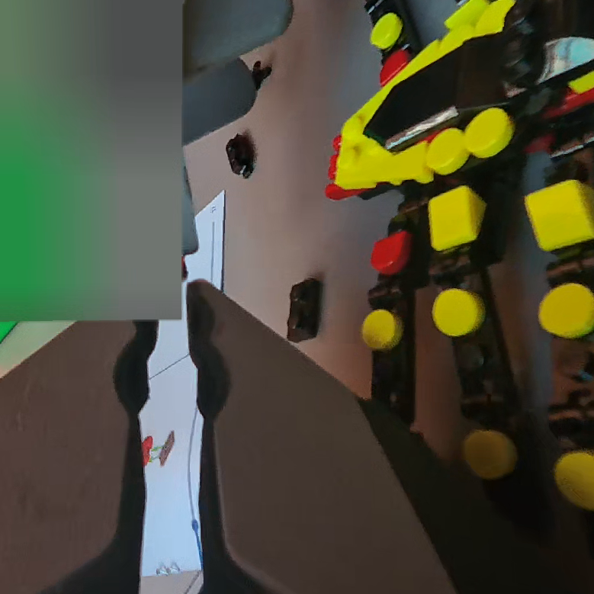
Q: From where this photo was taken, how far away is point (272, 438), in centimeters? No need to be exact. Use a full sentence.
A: Along the camera's viewing axis, point (272, 438) is 9 cm out.
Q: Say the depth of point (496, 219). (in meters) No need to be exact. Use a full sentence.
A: From where the picture was taken, point (496, 219) is about 0.12 m away.
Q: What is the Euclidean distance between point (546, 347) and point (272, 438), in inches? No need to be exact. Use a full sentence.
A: The actual distance between point (546, 347) and point (272, 438) is close to 2 in.
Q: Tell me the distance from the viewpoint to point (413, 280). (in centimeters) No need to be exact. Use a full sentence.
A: The distance from the camera to point (413, 280) is 13 cm.
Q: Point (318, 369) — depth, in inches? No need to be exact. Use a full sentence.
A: Point (318, 369) sits 4 in from the camera.
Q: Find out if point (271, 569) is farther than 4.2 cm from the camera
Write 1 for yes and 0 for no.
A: 1
